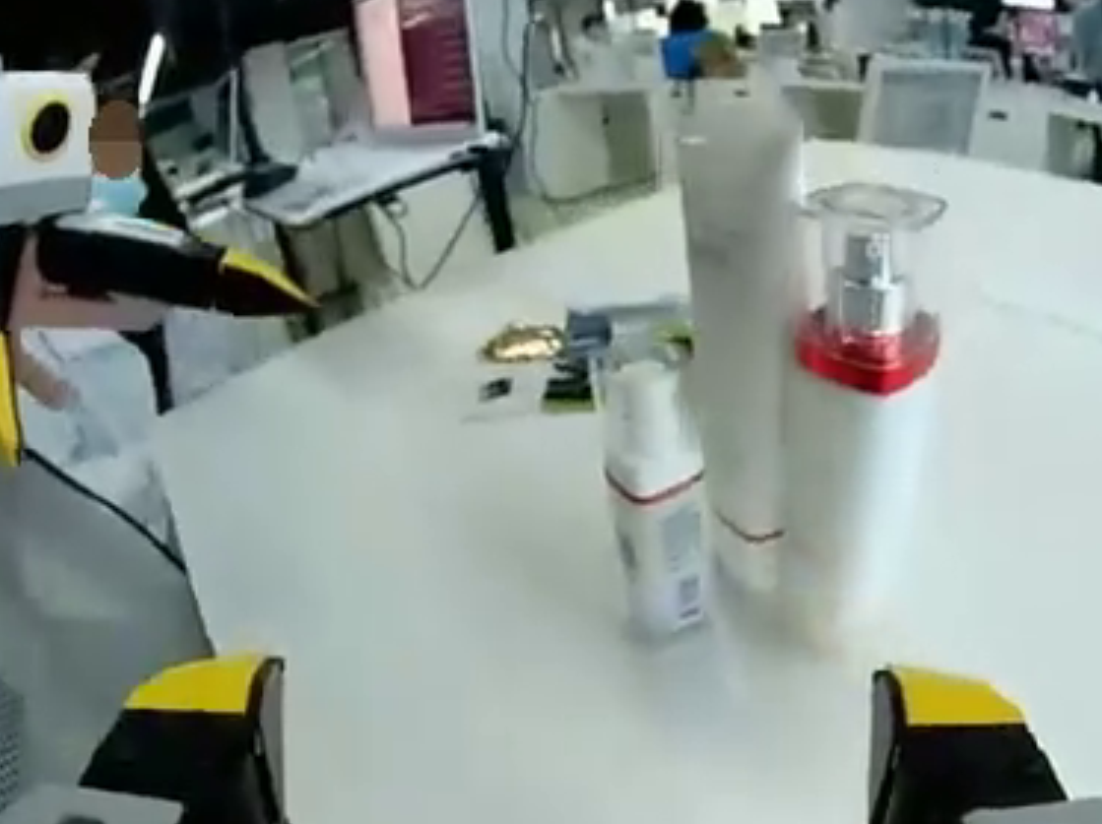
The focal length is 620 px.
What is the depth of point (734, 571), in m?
0.253
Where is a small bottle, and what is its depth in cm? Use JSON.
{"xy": [651, 450], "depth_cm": 18.5}
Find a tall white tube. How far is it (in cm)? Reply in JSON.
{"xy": [737, 134], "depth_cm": 17.0}
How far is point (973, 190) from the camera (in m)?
0.692
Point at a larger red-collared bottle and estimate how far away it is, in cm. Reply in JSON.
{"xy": [867, 338], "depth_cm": 15.3}
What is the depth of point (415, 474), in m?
0.367
